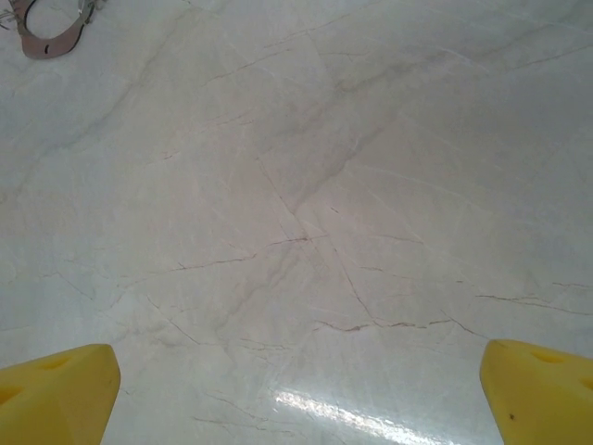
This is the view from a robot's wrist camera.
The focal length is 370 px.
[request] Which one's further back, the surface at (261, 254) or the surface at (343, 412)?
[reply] surface at (261, 254)
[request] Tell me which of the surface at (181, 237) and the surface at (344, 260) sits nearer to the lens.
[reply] surface at (344, 260)
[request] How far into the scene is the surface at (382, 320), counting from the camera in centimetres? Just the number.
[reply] 17.7
